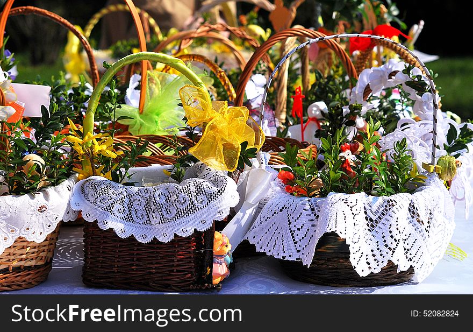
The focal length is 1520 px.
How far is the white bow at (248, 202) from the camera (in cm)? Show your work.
Edge pixels: (269, 154), (227, 237)
Real size ≈ 15.5 cm
Apparent size = √((269 − 227)² + (237 − 154)²) = 93 px
Distance from the camera = focal length × real size ÷ apparent size = 1520 × 15.5 ÷ 93 = 253.3 cm
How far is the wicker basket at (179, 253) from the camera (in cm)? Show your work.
Edge pixels: (149, 51), (149, 289)
Real size ≈ 38.5 cm
Apparent size = 289 − 51 = 238 px
Distance from the camera = focal length × real size ÷ apparent size = 1520 × 38.5 ÷ 238 = 245.9 cm
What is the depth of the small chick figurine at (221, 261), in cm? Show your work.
Edge pixels: (218, 231), (217, 284)
Real size ≈ 8.6 cm
Apparent size = √((218 − 217)² + (284 − 231)²) = 53 px
Distance from the camera = focal length × real size ÷ apparent size = 1520 × 8.6 ÷ 53 = 246.6 cm
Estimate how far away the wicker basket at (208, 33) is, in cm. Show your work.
Edge pixels: (155, 47), (272, 64)
Real size ≈ 24.3 cm
Apparent size = √((272 − 155)² + (64 − 47)²) = 118 px
Distance from the camera = focal length × real size ÷ apparent size = 1520 × 24.3 ÷ 118 = 313.0 cm
